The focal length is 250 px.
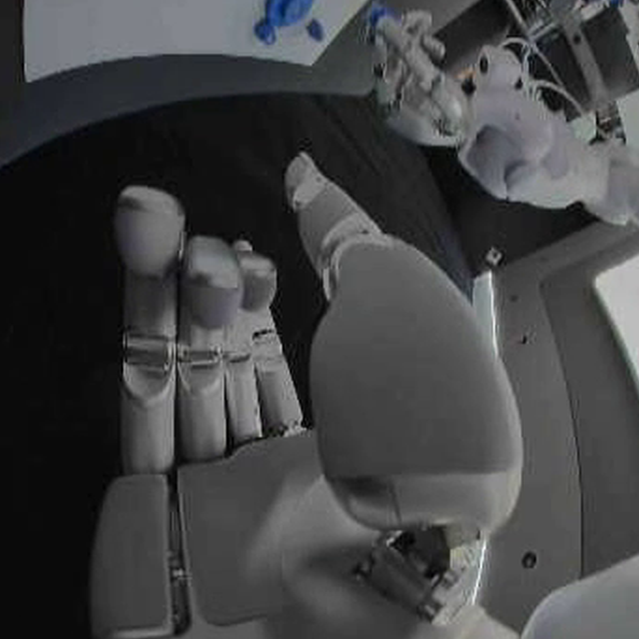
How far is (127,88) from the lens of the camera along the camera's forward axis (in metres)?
0.154

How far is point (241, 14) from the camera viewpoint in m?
0.163

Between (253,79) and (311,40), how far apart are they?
0.316 ft

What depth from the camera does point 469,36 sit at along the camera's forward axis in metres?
0.803

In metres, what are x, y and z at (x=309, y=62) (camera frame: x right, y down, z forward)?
(-0.012, -0.330, 0.320)

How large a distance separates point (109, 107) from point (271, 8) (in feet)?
0.593

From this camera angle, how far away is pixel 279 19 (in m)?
0.184

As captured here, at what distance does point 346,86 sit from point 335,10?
0.318 meters

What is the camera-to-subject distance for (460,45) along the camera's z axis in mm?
856

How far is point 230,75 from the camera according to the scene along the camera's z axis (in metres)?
0.247

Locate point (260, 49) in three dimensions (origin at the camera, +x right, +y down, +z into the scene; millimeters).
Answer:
(-69, -262, 229)

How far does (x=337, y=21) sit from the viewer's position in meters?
0.256

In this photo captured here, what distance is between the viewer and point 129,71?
0.459 ft

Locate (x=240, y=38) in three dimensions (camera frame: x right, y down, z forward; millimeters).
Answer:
(-83, -241, 193)

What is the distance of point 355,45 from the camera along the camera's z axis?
1.160 feet
